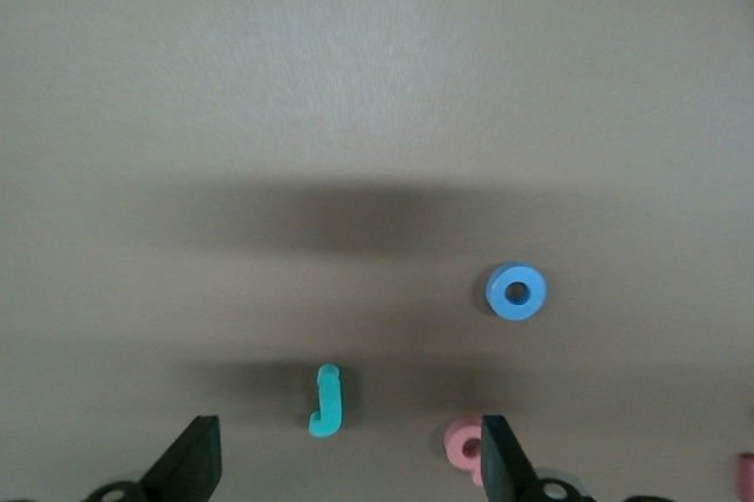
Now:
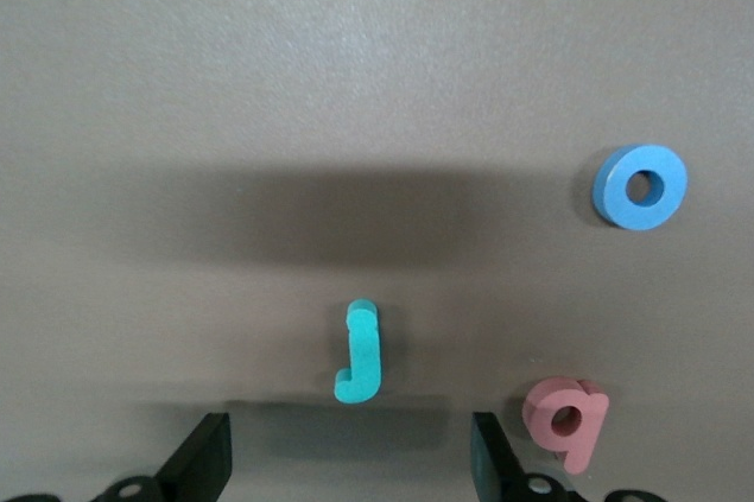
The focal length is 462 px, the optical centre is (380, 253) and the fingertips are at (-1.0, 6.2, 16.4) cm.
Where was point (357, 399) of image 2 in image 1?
[325, 433]
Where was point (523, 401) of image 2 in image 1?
[444, 434]
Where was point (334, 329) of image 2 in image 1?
[309, 385]
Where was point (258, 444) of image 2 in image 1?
[242, 466]
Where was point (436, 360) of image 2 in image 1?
[380, 405]
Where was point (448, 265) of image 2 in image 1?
[388, 340]
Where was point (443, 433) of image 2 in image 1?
[387, 458]
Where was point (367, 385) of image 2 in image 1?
[332, 423]
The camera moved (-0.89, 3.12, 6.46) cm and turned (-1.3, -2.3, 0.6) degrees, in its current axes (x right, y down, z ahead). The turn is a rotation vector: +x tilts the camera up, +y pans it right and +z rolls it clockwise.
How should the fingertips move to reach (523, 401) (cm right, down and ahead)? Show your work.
Match in image 1: (444, 434)
Lens distortion: small
With the camera's turn undone = (444, 434) rotated by (1.3, 2.3, -0.6) degrees = (464, 422)
Parallax in x = 464 − 523 = -59 px
Pixels from centre = 464 − 380 = 84 px
Depth = (focal length × move right − pixels from centre × move ahead) ÷ parallax = (462 × (-0.89) − 84 × 6.46) ÷ (-59) = (-411.18 − 542.64) ÷ (-59) = -953.82 ÷ (-59) = 16.2 cm
Right of the camera = (x − centre x) × depth ÷ focal length = (523 − 380) × 16.2 ÷ 462 = 5.0 cm
Down from the camera = (y − centre y) × depth ÷ focal length = (401 − 253) × 16.2 ÷ 462 = 5.2 cm
From the fingertips = (right, down, depth) − fingertips = (5.0, 5.2, 16.2) − (-1.0, 6.2, 16.4) = (6.0, -1.0, -0.2) cm
Between the fingers? no
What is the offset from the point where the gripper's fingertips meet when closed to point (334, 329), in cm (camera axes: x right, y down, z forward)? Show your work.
Match in image 1: (309, 385)
Lens distortion: small
With the camera's turn undone = (309, 385) rotated by (1.3, 2.3, -0.6) degrees = (330, 374)
Parallax in y = 374 − 329 = 45 px
Pixels from centre = 374 − 253 = 121 px
Depth = (focal length × move down − pixels from centre × move ahead) ÷ parallax = (462 × 3.12 − 121 × 6.46) ÷ 45 = (1441.44 − 781.66) ÷ 45 = 659.78 ÷ 45 = 14.7 cm
Right of the camera = (x − centre x) × depth ÷ focal length = (334 − 380) × 14.7 ÷ 462 = -1.5 cm
Down from the camera = (y − centre y) × depth ÷ focal length = (329 − 253) × 14.7 ÷ 462 = 2.4 cm
From the fingertips = (right, down, depth) − fingertips = (-1.5, 2.4, 14.7) − (-1.0, 6.2, 16.4) = (-0.5, -3.8, -1.7) cm
Between the fingers? no
